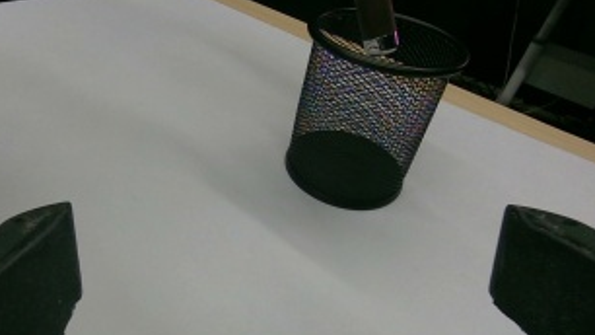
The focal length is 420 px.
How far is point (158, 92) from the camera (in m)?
0.352
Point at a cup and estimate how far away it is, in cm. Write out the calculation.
Pixel: (372, 96)
Endpoints: (299, 99), (428, 121)
Span in the image = √((428 - 299)² + (121 - 99)²) = 131 px
Real span ≈ 7.5 cm
Depth = focal length · real span / span in the image = 420 · 7.5 / 131 = 24.0 cm
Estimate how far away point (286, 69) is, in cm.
41.5
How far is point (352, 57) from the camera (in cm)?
21.1
